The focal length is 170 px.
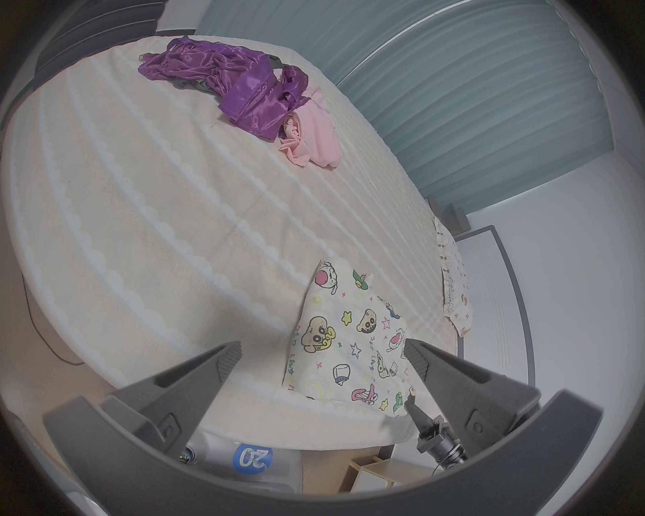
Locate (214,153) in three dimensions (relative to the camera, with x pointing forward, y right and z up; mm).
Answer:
(216, -163, 161)

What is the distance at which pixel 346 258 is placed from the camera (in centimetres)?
34.1

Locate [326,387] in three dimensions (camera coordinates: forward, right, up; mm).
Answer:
(181, 6, -157)

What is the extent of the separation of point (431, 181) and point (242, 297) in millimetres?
1763

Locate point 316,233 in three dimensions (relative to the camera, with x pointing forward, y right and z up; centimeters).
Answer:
(30.7, -0.9, 4.4)

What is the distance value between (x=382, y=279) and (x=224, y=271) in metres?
0.342

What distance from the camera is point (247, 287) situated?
0.202 meters

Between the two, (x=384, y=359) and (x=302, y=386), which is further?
(x=384, y=359)

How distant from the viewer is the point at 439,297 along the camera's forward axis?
2.366 ft

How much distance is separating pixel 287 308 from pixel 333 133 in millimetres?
375

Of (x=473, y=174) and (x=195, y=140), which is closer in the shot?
(x=195, y=140)

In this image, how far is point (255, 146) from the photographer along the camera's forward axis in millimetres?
273

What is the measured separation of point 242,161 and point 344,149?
383mm

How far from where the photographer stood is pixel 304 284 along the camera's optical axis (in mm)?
258

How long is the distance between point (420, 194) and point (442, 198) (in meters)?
0.539

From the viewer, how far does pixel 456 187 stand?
1.304m

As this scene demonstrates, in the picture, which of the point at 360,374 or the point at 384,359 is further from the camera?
the point at 384,359

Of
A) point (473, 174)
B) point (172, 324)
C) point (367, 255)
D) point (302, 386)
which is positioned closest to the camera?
point (172, 324)

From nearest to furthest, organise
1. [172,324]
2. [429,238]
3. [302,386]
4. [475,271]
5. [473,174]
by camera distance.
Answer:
[172,324]
[302,386]
[429,238]
[475,271]
[473,174]

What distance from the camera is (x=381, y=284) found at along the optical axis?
0.399 meters

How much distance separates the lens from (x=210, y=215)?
195mm

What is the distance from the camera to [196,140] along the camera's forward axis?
198 millimetres

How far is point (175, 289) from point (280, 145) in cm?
31.9
